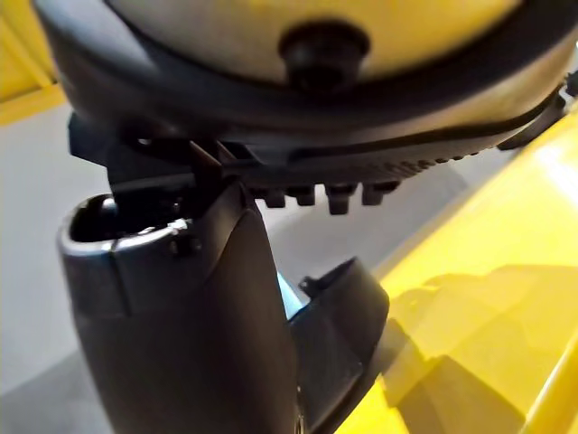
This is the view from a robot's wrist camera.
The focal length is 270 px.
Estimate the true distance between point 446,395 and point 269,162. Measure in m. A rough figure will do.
0.15 m
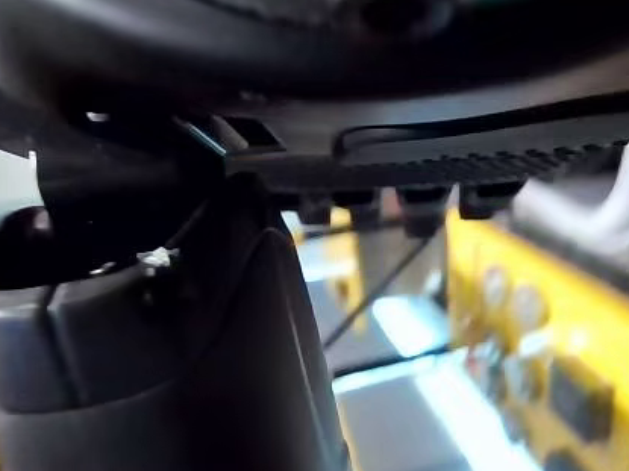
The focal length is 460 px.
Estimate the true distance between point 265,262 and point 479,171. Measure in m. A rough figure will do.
0.04 m
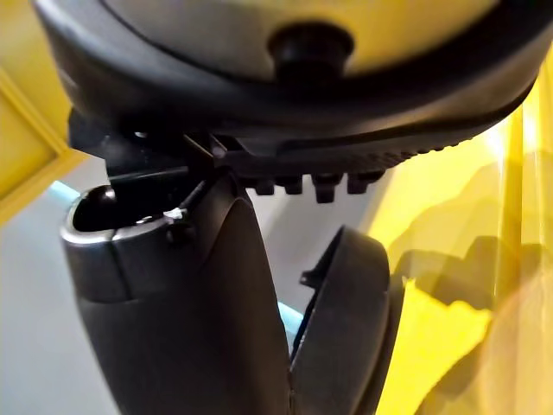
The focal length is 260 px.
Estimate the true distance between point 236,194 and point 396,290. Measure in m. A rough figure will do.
0.09 m
